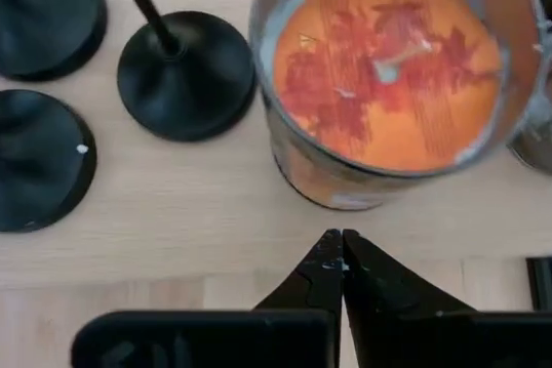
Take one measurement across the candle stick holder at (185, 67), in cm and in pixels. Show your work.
True span ≈ 6.8 cm
Edges: (121, 60), (253, 92)
Span in the image = √((253 − 121)² + (92 − 60)²) = 136 px
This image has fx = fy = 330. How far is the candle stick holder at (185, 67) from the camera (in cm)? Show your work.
Distance from the camera = focal length × true span ÷ span in the image = 330 × 6.8 ÷ 136 = 16.5 cm
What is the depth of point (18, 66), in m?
0.16
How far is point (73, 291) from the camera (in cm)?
29.1
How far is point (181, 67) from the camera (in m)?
0.15
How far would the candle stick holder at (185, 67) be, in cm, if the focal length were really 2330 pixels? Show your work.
Distance from the camera = focal length × true span ÷ span in the image = 2330 × 6.8 ÷ 136 = 116.5 cm
